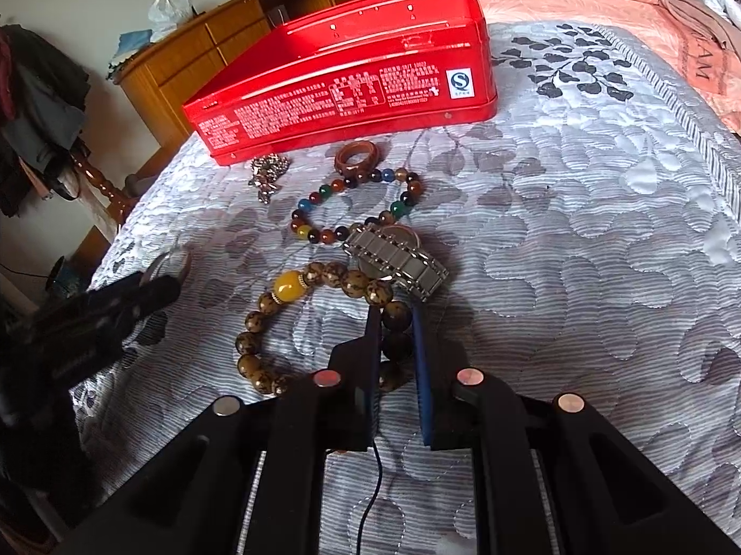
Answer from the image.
<question>Which has more distance from the camera: the red box or the metal watch at (406, 266)?
1. the metal watch 2. the red box</question>
<answer>2</answer>
<question>The metal watch at (406, 266) — how wide is it in reality?
1. 0.7 inches 2. 1.4 inches 3. 2.6 inches 4. 5.0 inches</question>
<answer>1</answer>
